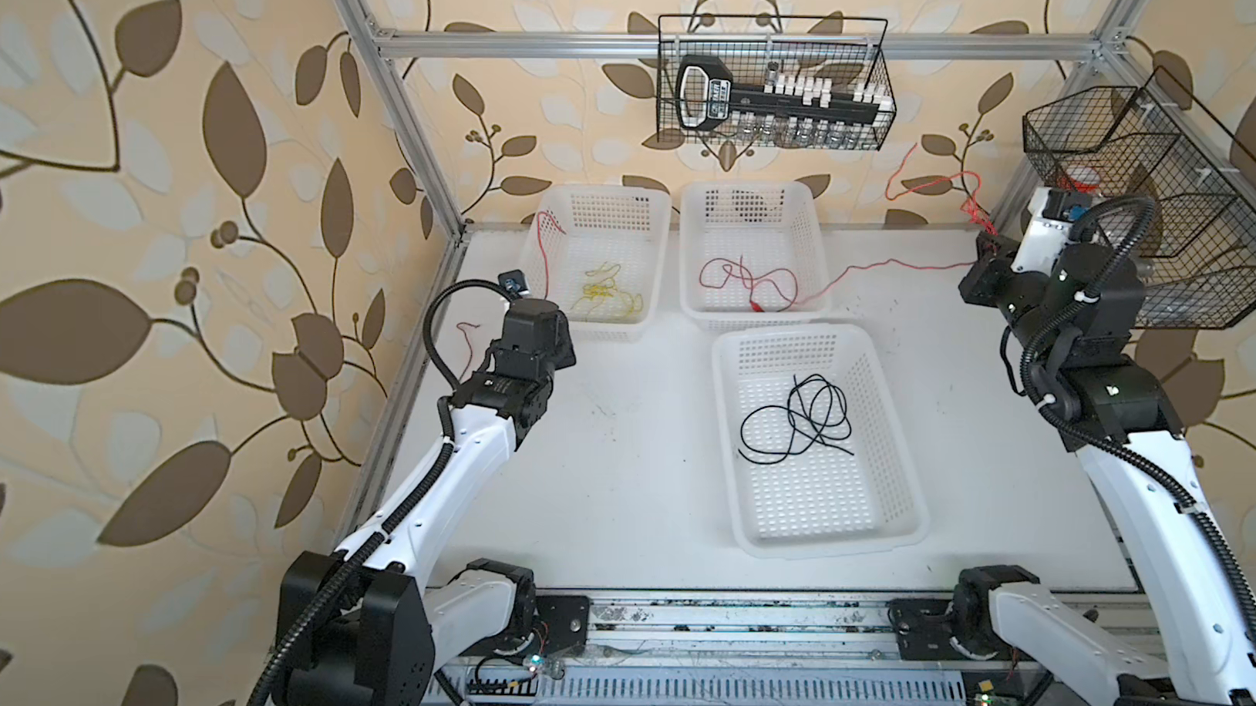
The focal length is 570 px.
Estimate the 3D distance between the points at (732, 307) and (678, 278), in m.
0.142
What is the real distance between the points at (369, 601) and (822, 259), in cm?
82.6
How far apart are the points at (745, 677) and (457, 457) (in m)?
0.486
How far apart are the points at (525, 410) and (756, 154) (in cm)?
71.6
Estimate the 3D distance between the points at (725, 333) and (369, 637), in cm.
63.2
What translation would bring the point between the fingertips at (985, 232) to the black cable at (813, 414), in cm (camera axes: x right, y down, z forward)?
-15.5, 27.6, 24.5
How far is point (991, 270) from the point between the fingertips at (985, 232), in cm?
10.8
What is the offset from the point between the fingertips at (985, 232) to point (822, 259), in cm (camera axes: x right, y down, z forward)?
-11.9, 1.7, 33.9
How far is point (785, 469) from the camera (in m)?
0.889
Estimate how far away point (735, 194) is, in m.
1.169
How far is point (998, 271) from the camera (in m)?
0.600
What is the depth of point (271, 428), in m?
0.738
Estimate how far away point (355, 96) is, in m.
0.931
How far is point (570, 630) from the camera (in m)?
0.748
